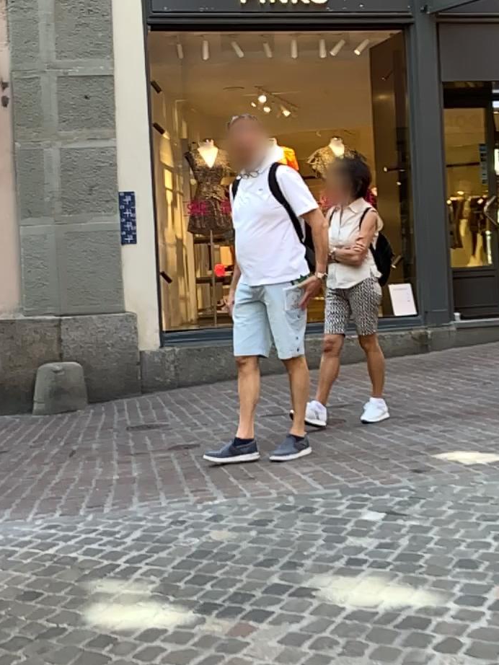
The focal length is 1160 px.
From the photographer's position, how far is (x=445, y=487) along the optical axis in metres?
4.72

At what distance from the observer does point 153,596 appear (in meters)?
3.89

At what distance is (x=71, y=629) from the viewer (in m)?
3.73

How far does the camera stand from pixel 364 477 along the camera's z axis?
4988 millimetres

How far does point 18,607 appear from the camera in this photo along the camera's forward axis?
395 centimetres

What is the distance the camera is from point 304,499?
4775mm
